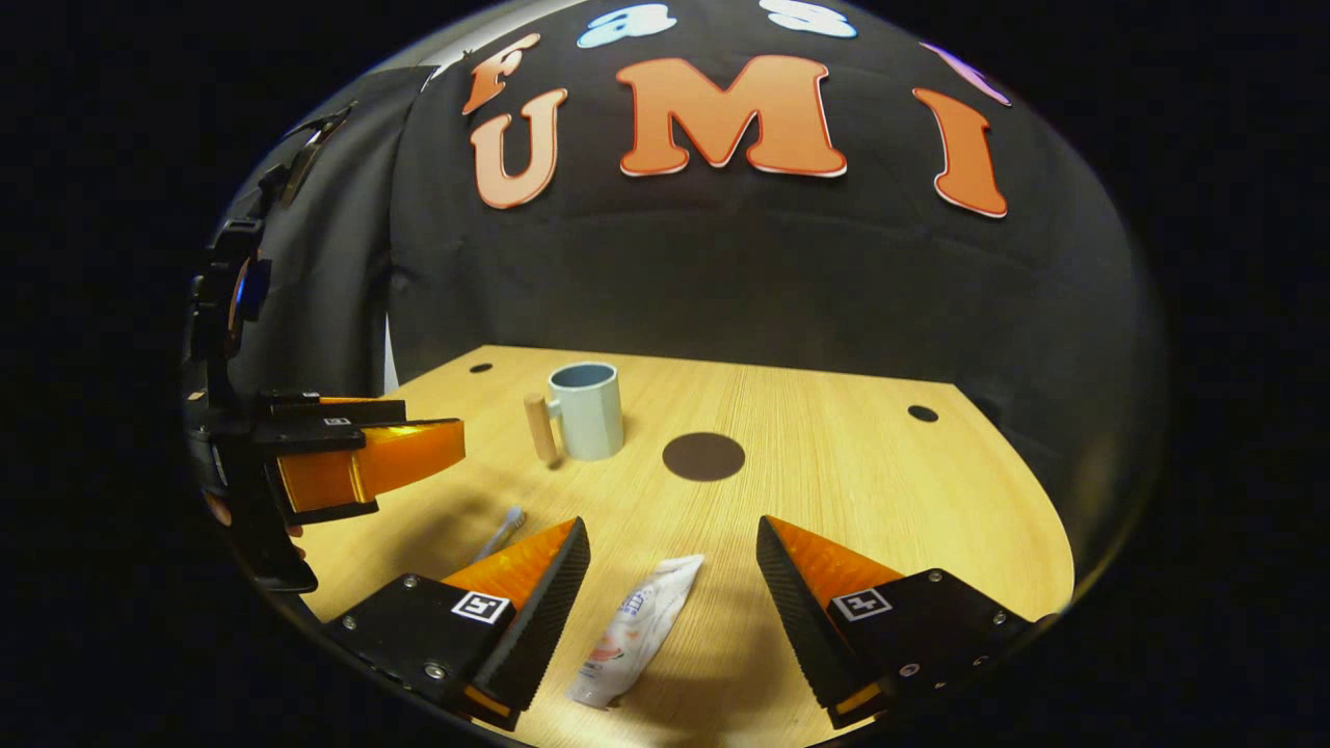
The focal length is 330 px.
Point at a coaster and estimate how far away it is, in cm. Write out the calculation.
Position in the image: (703, 455)
Edge pixels: (662, 457), (745, 457)
Size in the image = 745 - 662 = 83 px
Actual size ≈ 8.8 cm
Distance from the camera = focal length × actual size / size in the image = 330 × 8.8 / 83 = 35.0 cm
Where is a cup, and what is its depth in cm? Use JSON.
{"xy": [588, 409], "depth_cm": 31.2}
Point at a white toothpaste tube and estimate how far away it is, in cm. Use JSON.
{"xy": [636, 629], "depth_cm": 15.2}
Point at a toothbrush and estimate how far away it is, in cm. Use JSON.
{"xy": [502, 535], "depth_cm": 22.8}
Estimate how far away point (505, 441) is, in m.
0.374
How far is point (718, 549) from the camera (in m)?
0.229
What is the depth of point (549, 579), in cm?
8.9
